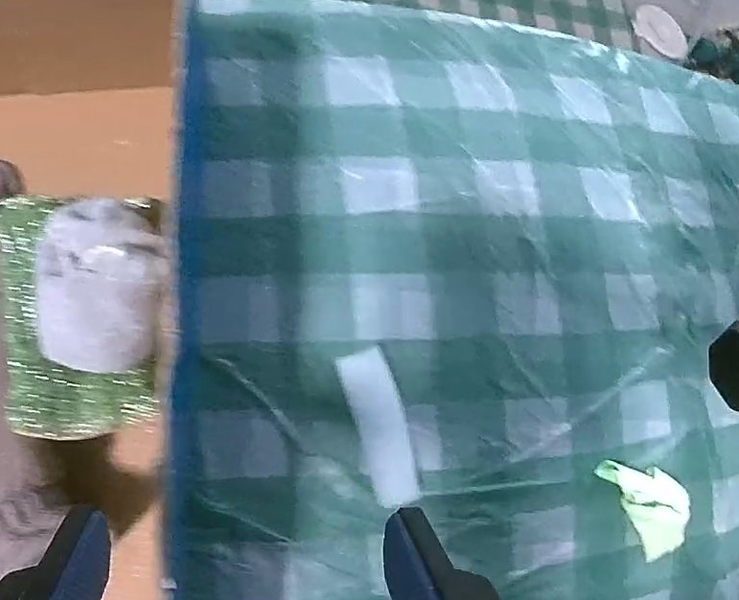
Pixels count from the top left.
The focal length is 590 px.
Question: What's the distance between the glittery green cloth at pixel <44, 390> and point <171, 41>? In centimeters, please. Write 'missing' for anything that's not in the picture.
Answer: 15.3

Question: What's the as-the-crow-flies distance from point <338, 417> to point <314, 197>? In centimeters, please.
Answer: 10.1

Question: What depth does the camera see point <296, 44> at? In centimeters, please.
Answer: 28.6

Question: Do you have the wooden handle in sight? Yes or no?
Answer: No

